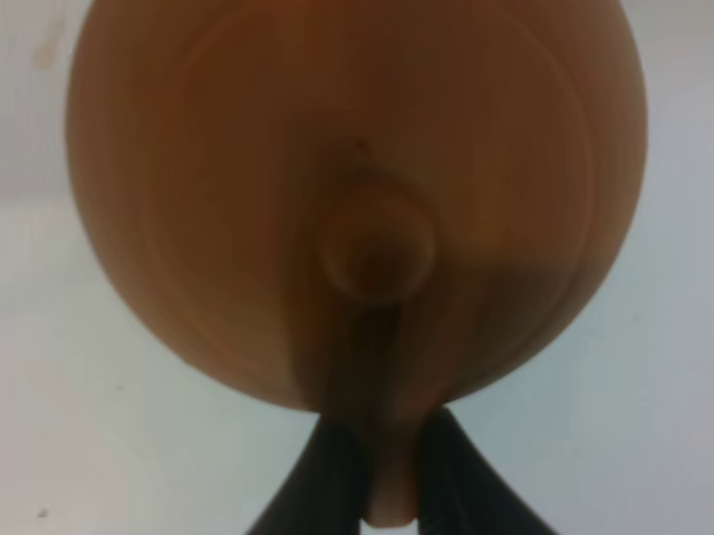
* **farther from camera (the point at (x=26, y=264) vs the point at (x=457, y=512)):** The point at (x=26, y=264).
* **the point at (x=588, y=392) depth:** 9.4 in.
* **the point at (x=555, y=461) camera distance:** 9.9 in.
* **farther from camera (the point at (x=35, y=153) vs the point at (x=577, y=514)):** The point at (x=577, y=514).
* **the point at (x=565, y=513) range from camera:** 10.4 in.
* **Euclidean the point at (x=457, y=512)–the point at (x=555, y=461):** 7.3 in.
